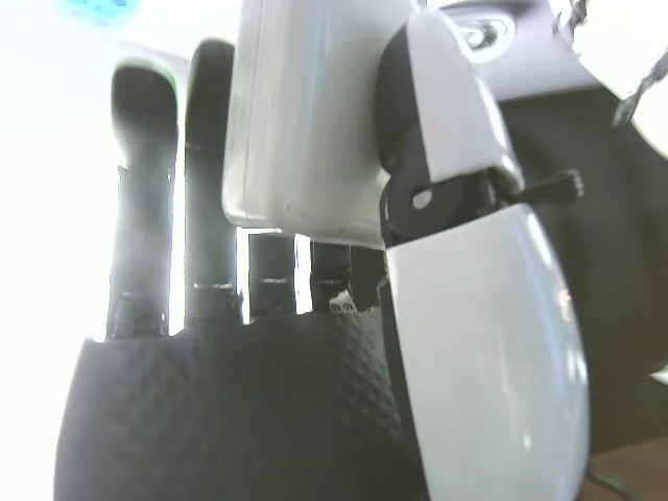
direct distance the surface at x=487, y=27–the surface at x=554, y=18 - 3.5 inches
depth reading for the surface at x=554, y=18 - 12.9 inches
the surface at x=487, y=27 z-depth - 12.1 inches
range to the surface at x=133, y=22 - 11.7 inches
